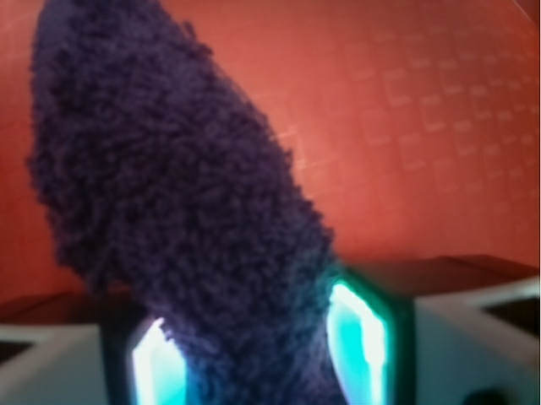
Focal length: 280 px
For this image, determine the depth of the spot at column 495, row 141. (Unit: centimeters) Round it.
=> 10 cm.
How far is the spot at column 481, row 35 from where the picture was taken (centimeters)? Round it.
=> 10 cm.
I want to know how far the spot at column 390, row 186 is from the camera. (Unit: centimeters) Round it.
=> 10 cm.
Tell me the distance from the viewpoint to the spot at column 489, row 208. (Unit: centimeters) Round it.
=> 10 cm.
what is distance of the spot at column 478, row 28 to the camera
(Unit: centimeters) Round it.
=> 10 cm.
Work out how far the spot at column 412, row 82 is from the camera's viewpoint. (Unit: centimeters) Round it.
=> 10 cm.
